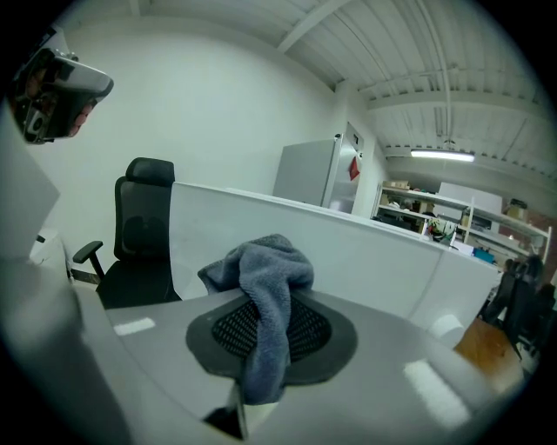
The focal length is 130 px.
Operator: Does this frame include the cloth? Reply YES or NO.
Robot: YES.
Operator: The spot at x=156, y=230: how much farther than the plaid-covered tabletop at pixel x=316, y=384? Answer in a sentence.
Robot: I don't see a plaid-covered tabletop.
